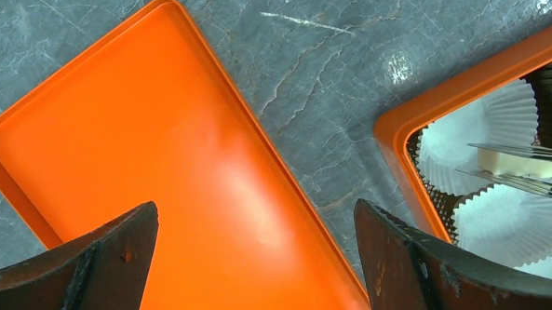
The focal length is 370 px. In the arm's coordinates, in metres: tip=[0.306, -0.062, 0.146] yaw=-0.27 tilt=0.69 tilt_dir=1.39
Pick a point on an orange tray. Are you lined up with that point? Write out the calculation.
Orange tray: pixel (255, 299)
Spot straight below the gripper: (270, 154)
Offset right in the image ≈ -0.014 m
Offset up in the image ≈ -0.126 m
Image right, in the arm's axes = (cos(yaw), sin(yaw)) = (cos(-0.27), sin(-0.27)) = (0.964, -0.267)
Image up, in the arm's axes = (-sin(yaw), cos(yaw)) = (0.267, 0.964)
Move = offset right × image right + offset up × image up = -0.014 × (0.964, -0.267) + (-0.126) × (0.267, 0.964) = (-0.047, -0.118) m
Target = tip + move = (0.306, -0.062) + (-0.047, -0.118) = (0.259, -0.180) m
Length of the move = √((-0.047)² + (-0.118)²) = 0.127 m
Lined up (within 0.02 m)? 0.127 ≥ 0.02, so no
